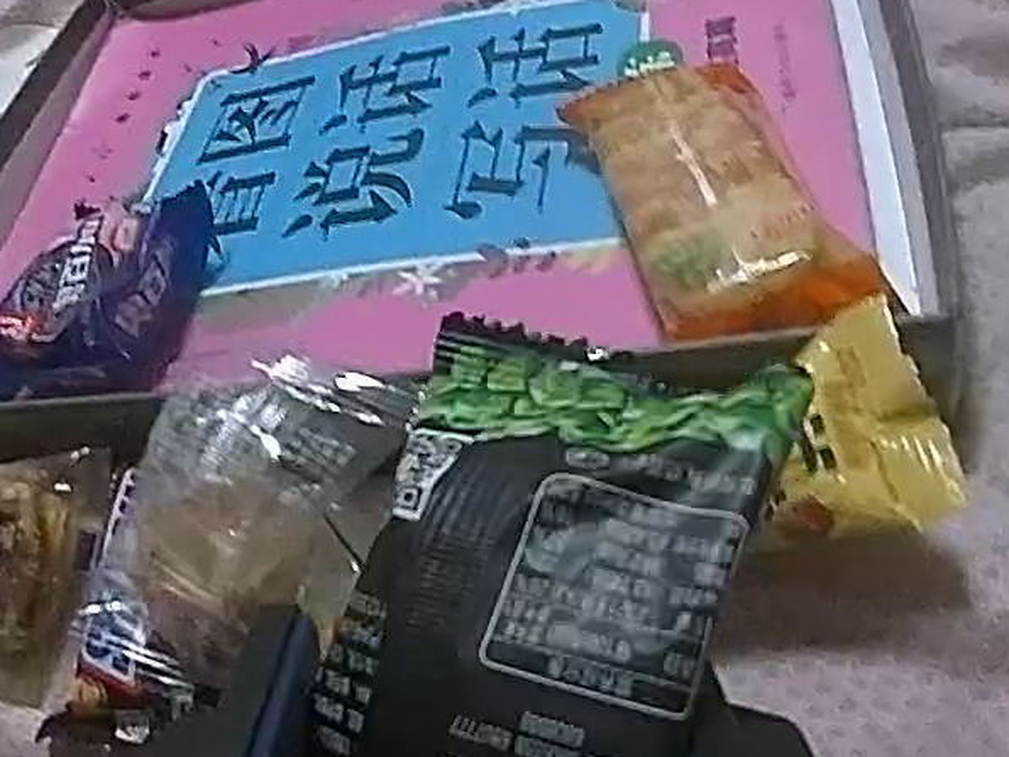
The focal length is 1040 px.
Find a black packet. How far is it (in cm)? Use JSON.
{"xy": [510, 674], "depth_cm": 9.6}
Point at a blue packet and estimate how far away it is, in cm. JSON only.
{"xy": [97, 315], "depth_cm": 26.4}
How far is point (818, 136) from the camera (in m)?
0.25
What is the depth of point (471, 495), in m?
0.11
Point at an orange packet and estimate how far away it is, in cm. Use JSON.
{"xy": [727, 231], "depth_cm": 21.0}
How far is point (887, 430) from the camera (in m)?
0.16
